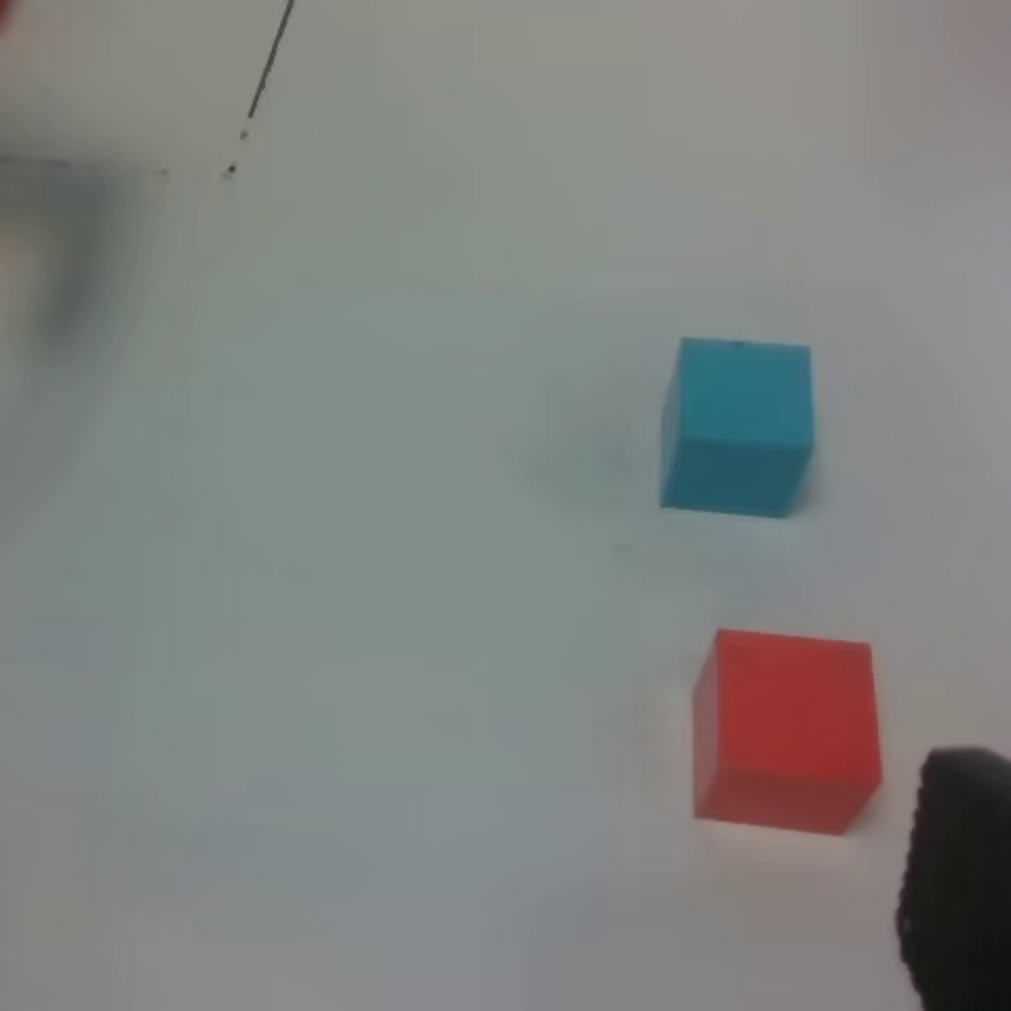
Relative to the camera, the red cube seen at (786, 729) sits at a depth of 13.3 inches.
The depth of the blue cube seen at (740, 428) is 15.6 inches.
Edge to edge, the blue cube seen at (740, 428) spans 1.7 inches.
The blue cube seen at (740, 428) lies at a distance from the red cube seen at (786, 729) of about 4.0 inches.
